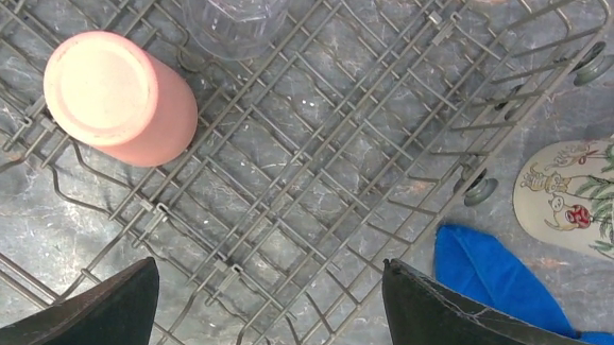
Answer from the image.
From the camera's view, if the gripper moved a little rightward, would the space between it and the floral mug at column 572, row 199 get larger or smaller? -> smaller
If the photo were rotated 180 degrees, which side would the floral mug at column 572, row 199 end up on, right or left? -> left
